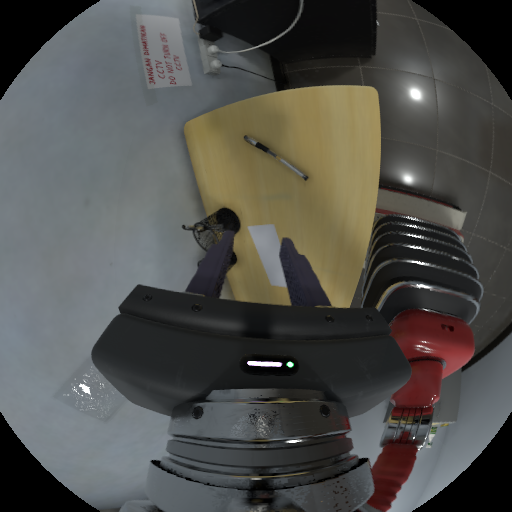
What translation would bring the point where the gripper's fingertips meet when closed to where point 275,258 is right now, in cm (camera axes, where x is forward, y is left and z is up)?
(26.8, -5.0, -2.1)

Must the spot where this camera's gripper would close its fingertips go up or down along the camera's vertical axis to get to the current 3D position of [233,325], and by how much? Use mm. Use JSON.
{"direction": "down", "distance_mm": 41}

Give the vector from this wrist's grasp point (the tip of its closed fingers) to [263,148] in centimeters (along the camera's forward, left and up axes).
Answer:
(9.0, -1.2, 18.8)

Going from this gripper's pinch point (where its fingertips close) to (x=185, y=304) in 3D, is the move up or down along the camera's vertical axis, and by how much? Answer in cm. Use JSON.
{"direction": "down", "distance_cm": 3.5}

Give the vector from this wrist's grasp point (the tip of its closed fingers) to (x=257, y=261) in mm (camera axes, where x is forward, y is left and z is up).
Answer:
(316, -3, -30)

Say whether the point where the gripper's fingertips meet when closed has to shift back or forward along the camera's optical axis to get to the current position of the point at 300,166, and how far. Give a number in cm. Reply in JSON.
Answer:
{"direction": "forward", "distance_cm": 8.7}

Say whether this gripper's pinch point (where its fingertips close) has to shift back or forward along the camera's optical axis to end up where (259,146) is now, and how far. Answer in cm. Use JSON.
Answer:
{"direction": "forward", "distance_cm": 9.1}

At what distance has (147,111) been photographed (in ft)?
0.88

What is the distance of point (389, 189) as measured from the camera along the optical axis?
72.5cm

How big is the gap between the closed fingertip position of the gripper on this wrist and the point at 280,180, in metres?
0.19

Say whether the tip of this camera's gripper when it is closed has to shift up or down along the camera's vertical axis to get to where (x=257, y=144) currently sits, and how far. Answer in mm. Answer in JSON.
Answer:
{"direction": "up", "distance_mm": 198}

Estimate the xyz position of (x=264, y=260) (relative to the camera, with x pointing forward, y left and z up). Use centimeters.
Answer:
(50.4, -2.4, -1.3)

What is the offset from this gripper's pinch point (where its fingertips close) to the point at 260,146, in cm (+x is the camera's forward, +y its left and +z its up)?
(9.0, -0.7, 19.3)

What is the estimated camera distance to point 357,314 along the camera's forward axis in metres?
0.08

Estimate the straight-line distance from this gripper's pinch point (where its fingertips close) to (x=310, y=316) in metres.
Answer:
0.14

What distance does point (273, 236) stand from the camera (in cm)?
43.3

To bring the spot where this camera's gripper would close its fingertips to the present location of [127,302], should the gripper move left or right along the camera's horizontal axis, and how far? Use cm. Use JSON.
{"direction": "left", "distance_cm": 5.8}

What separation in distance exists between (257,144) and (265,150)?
0.02 metres
